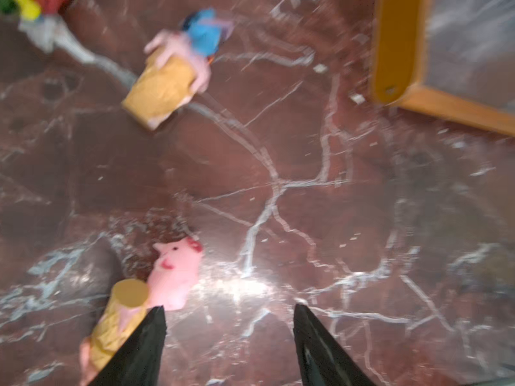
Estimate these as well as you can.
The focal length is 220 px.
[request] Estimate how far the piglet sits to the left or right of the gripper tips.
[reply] Something like 35 mm left.
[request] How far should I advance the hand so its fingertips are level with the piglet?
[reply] I'd say 36 mm.
